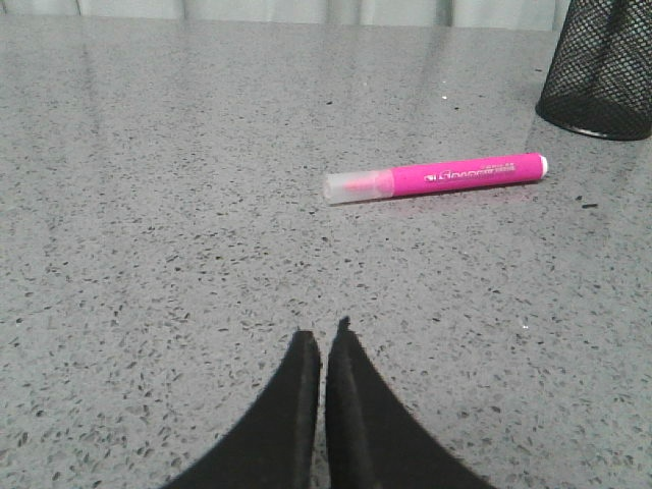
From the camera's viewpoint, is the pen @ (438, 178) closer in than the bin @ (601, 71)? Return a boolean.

true

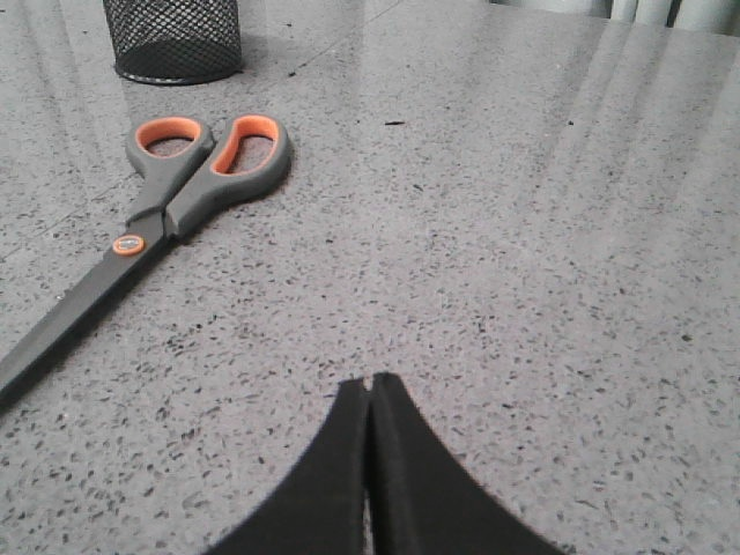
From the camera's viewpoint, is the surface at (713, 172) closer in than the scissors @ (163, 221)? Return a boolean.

false

